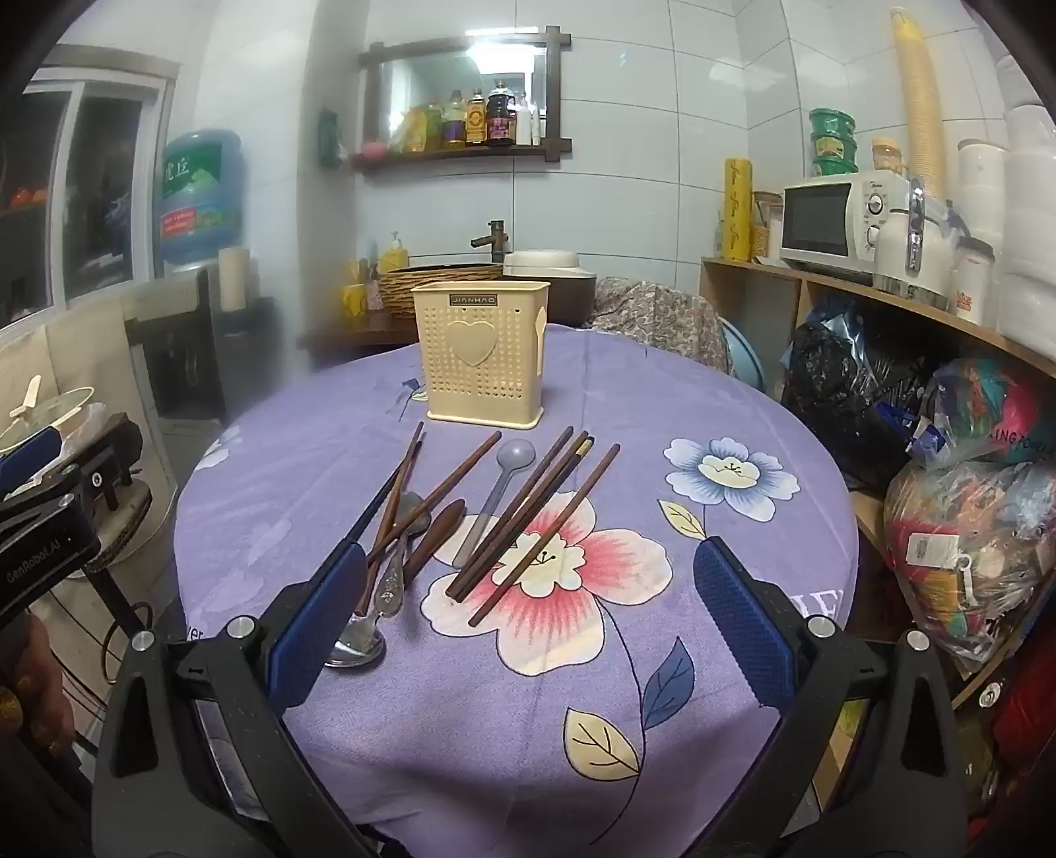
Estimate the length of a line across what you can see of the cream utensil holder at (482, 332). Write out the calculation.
Actual size ≈ 13.6 cm
Opposite edges: (421, 352), (542, 355)
Apparent size = √((542 - 421)² + (355 - 352)²) = 121 px
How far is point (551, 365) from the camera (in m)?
0.649
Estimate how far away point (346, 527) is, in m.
0.293
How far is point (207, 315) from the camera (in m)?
0.766
